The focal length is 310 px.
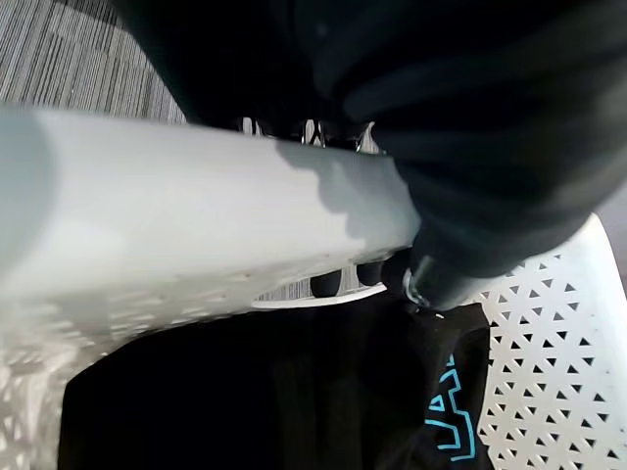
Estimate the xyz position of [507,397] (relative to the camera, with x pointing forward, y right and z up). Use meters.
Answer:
(0.204, 0.126, -0.096)

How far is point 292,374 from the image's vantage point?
144 mm

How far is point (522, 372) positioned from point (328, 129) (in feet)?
0.666

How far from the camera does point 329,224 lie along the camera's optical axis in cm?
6.6

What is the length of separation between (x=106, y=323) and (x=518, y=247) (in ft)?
0.317

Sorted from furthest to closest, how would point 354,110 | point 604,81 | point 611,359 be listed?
point 611,359, point 354,110, point 604,81

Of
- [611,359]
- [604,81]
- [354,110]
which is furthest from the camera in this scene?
[611,359]

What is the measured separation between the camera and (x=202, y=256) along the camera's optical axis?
55 mm

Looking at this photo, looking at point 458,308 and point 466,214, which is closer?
point 466,214

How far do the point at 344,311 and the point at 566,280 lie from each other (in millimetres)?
130

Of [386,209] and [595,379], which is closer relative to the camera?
[386,209]

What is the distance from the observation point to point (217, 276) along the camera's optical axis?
0.208ft

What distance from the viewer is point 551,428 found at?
187mm

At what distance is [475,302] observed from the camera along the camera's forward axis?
0.706ft

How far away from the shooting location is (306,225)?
0.063m

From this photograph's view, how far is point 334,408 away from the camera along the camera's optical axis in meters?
0.144

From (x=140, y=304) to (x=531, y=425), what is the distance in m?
0.237

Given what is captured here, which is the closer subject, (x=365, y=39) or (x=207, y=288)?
(x=365, y=39)

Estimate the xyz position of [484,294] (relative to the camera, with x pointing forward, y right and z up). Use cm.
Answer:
(21.2, 11.5, -2.8)

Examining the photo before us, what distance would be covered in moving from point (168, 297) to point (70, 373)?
6.6 cm

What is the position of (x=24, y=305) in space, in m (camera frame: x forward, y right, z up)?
(0.046, -0.044, -0.008)

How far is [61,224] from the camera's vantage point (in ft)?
0.137

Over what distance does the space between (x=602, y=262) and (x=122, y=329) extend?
0.225m
